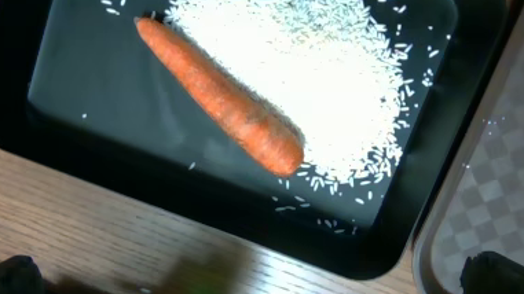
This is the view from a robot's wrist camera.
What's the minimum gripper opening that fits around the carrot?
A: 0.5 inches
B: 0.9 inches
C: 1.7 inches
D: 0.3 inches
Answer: B
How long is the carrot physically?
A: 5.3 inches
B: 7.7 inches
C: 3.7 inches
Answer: A
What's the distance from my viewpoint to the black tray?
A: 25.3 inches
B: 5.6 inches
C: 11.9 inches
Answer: C
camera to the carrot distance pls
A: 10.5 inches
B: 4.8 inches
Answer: A
